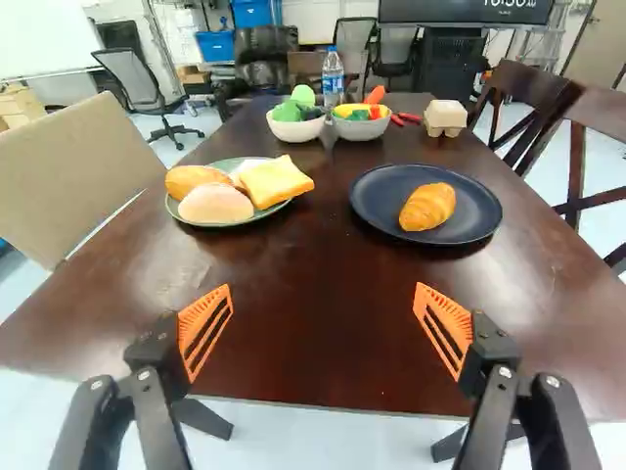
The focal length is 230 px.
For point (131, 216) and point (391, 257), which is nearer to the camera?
point (391, 257)

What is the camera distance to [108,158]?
642 millimetres

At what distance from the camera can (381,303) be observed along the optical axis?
28.4cm

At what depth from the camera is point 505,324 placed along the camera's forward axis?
25.9cm

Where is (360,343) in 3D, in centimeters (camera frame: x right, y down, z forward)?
(4.1, 10.5, 24.9)

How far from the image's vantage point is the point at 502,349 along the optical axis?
111 mm

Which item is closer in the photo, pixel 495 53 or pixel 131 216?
pixel 131 216

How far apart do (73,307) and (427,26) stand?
3.584m

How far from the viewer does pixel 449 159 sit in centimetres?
56.6

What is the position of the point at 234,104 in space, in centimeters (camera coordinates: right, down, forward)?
(-84.2, -135.0, 223.6)

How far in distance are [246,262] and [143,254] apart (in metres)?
0.169

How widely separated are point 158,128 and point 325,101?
10.826 feet

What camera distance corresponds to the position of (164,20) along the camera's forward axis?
8.589ft

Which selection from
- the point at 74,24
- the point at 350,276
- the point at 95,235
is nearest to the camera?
the point at 350,276

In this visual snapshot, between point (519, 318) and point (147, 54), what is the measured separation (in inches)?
200.33

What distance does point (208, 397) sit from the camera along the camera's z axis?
219 mm

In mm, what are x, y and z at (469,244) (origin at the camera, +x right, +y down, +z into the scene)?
(225, 0, 353)

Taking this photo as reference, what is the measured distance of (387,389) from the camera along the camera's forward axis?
0.217 m

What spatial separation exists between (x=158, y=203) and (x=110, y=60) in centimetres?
251.6

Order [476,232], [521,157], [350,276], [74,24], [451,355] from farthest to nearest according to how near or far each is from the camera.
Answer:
[74,24] > [521,157] > [476,232] > [350,276] > [451,355]

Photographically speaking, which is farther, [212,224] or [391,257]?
[212,224]

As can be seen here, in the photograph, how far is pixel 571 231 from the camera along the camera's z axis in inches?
14.43

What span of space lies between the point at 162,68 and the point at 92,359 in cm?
479.5
